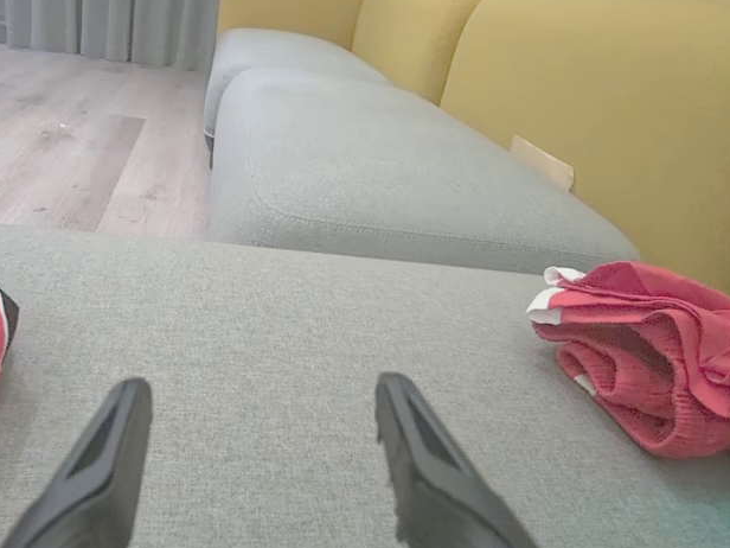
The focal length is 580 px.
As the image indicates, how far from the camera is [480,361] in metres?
0.37

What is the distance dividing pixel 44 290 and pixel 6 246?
88 mm

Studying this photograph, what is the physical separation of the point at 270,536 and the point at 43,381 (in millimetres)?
138

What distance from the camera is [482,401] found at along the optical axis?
1.087 ft

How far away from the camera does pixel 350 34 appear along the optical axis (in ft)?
9.39

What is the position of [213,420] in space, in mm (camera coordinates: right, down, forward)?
(-72, 70, 265)

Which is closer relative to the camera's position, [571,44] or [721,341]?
[721,341]

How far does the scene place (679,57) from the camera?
94.1 centimetres

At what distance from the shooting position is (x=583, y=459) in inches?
12.14

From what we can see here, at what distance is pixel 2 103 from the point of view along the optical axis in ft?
6.96

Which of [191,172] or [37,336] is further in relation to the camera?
[191,172]

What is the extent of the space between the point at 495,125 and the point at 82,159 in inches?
47.21

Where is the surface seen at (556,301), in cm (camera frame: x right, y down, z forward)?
(11.0, 1.7, 36.3)

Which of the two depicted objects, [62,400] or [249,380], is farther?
[249,380]

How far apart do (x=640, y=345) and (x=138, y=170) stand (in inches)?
66.57

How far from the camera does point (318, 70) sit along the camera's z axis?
69.01 inches

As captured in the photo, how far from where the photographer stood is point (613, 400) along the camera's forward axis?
1.109 ft
